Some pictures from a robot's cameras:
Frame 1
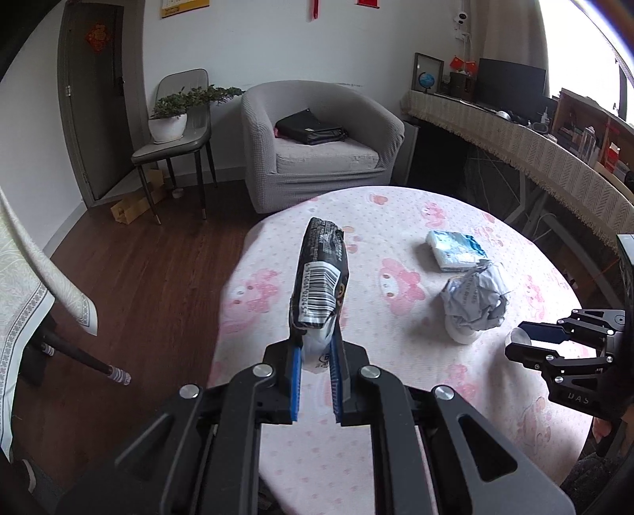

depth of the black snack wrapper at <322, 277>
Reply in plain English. It's about 10.6 cm away.
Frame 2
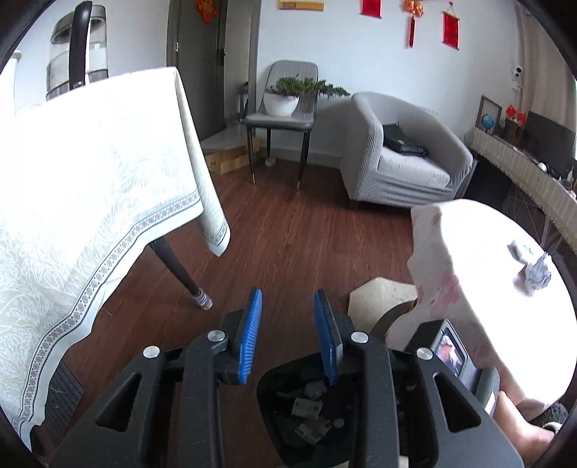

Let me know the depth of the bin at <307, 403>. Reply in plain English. 47.3 cm.
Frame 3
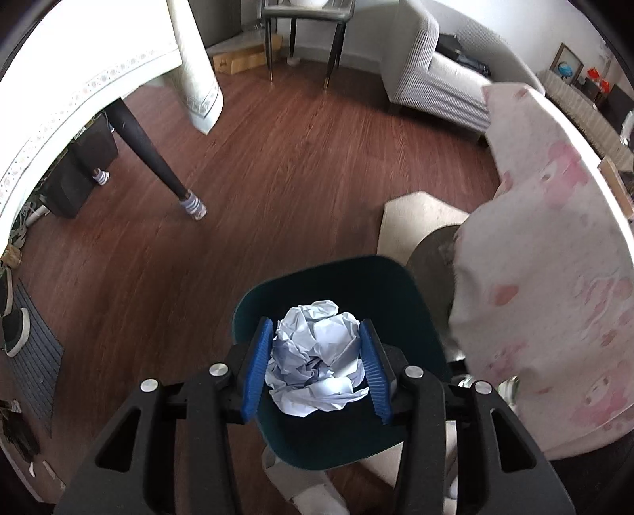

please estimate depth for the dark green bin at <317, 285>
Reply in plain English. Depth: 33.1 cm.
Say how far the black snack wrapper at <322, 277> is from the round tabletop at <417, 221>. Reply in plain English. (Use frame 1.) About 26.0 cm, straight-line.
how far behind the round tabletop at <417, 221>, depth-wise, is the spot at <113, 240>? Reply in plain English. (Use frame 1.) Looks like 76.4 cm.
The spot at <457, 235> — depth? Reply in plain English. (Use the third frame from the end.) Its depth is about 27.1 cm.
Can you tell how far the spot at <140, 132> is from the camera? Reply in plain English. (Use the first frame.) About 182.4 cm from the camera.
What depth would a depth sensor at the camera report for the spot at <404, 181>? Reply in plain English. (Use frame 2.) Somewhere near 100.3 cm.
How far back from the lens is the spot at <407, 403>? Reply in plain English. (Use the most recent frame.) 6.4 cm, roughly.
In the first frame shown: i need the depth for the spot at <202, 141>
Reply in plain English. The spot at <202, 141> sits about 101.0 cm away.
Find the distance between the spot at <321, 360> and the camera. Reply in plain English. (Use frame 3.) Around 10.4 cm.
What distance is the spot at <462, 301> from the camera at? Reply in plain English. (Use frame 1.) 17.0 cm from the camera.
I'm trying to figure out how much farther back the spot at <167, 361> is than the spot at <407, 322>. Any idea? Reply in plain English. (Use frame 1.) Estimated 44.3 cm.
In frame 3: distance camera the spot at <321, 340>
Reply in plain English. 11.1 cm from the camera.
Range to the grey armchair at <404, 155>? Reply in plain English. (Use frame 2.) Maybe 105.8 cm.
